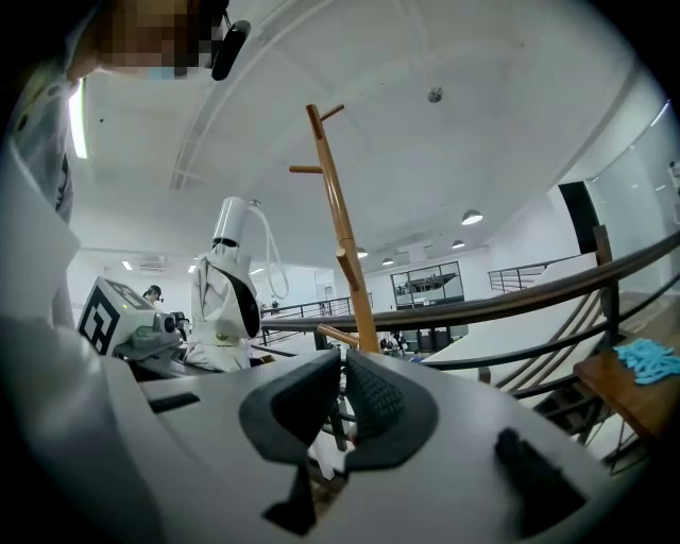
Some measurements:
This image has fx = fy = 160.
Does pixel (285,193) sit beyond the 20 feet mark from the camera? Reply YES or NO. NO
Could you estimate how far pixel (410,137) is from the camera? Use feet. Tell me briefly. Close to 7.1 feet.
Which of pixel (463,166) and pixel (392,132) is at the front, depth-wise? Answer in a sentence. That would be pixel (392,132).
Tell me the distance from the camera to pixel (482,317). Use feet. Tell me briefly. Estimated at 1.4 feet.
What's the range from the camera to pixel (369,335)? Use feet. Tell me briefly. Maybe 0.9 feet.
